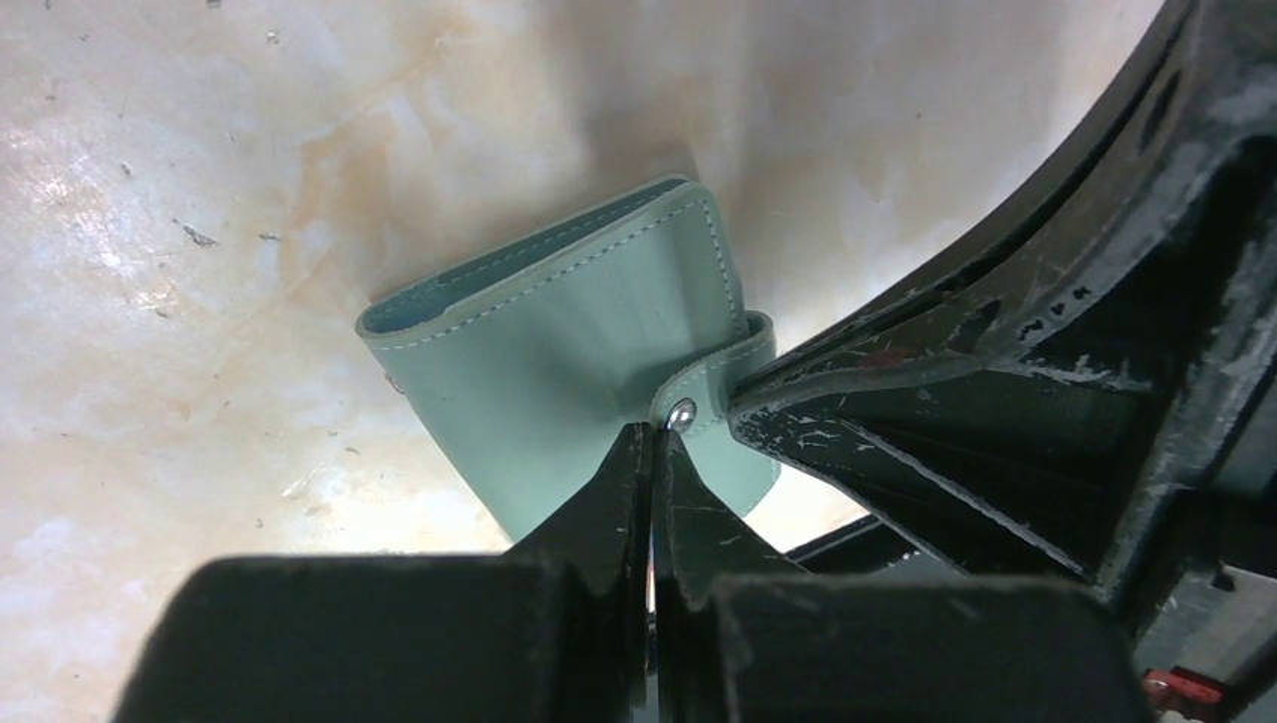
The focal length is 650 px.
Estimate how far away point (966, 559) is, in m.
0.122
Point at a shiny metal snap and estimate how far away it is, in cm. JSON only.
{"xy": [679, 417], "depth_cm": 15.3}
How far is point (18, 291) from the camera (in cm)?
11.4
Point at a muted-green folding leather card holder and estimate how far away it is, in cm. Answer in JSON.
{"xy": [547, 345], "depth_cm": 13.7}
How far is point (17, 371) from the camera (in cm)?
12.1
